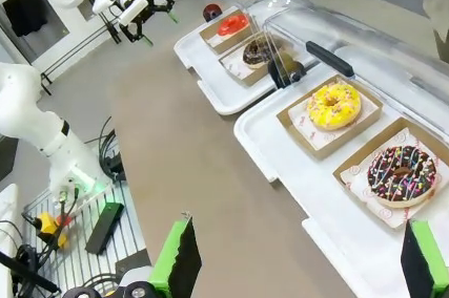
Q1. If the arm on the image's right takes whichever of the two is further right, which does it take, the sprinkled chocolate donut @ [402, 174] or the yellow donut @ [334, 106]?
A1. The sprinkled chocolate donut.

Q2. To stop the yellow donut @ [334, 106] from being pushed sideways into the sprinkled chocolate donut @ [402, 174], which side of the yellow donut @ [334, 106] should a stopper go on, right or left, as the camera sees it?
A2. Right.

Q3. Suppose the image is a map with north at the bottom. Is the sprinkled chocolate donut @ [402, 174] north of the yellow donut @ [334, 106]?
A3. Yes.

